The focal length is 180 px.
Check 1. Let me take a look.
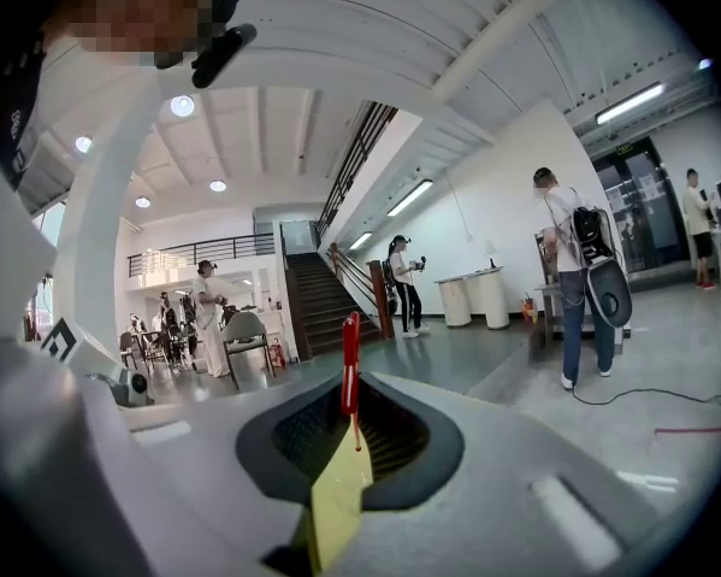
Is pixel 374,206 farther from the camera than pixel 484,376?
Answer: yep
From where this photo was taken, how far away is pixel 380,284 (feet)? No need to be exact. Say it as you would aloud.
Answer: nine feet
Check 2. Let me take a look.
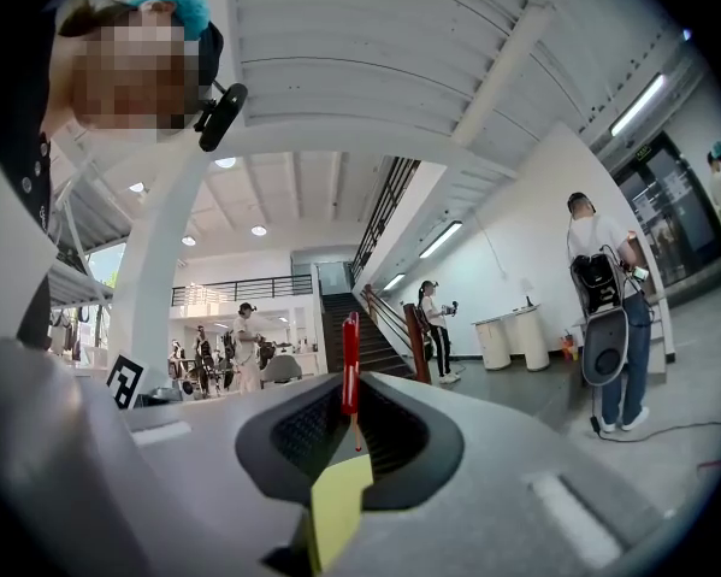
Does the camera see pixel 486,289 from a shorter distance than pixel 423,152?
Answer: nope
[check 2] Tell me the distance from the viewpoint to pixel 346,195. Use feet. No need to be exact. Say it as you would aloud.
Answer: twenty feet
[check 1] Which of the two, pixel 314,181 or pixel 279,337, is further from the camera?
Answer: pixel 314,181
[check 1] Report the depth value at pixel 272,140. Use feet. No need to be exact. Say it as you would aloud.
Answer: fourteen feet
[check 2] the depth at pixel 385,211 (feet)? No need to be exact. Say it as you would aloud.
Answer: twelve feet
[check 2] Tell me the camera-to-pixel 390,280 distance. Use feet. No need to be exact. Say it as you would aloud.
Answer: sixteen feet
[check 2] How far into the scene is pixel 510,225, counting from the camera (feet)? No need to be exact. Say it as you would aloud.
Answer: seven feet
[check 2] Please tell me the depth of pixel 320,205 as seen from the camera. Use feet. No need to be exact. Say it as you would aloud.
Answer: twenty-two feet
